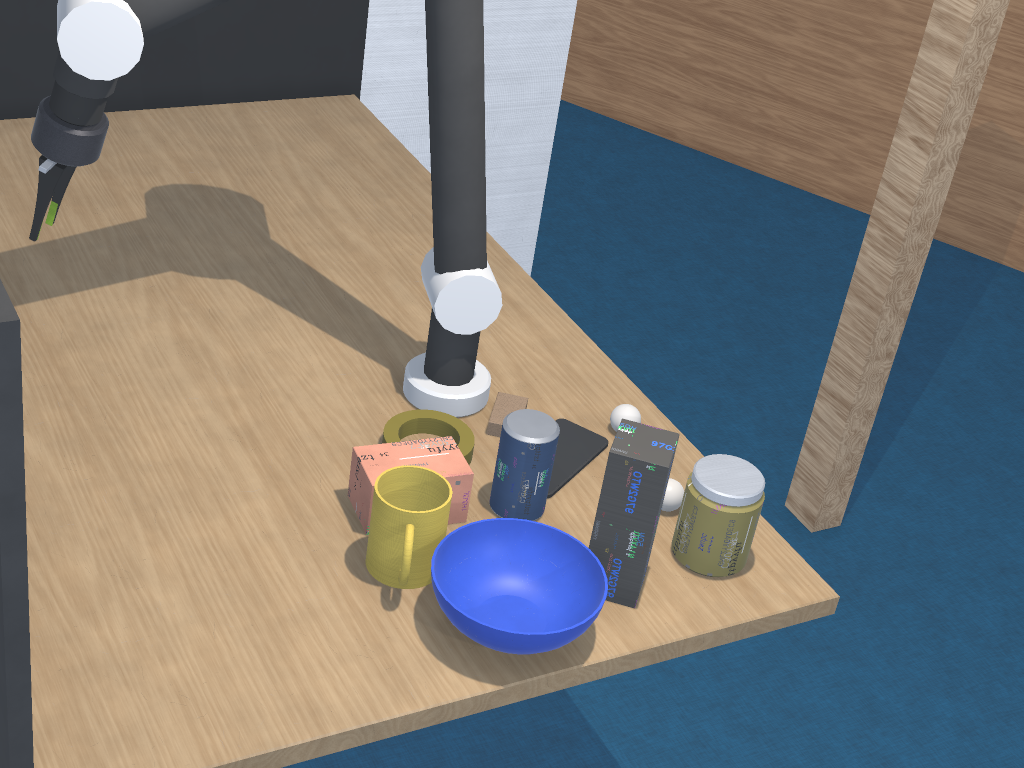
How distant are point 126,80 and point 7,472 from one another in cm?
155.3

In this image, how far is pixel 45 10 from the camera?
2475mm

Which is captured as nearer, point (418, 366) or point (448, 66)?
point (448, 66)

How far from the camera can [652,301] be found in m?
4.030

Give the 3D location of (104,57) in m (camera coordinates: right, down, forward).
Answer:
(-0.415, -0.332, 1.614)

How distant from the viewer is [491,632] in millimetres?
1597

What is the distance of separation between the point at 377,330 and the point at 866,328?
123.4 cm

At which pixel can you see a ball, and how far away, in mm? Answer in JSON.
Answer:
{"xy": [624, 413], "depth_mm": 2013}

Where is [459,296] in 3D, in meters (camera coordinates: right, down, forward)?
(-0.064, -0.106, 1.921)

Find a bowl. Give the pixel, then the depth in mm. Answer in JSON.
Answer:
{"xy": [517, 584], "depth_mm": 1746}

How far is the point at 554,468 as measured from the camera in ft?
6.360

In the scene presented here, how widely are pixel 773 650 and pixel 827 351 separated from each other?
117.0 cm

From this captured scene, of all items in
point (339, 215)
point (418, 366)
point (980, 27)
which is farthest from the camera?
point (980, 27)

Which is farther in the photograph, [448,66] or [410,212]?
[410,212]

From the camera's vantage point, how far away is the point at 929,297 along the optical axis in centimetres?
426.6

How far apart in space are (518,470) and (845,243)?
2866 mm

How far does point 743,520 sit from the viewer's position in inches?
69.71

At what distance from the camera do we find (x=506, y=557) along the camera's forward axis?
175.3cm

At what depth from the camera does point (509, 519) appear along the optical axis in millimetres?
1745
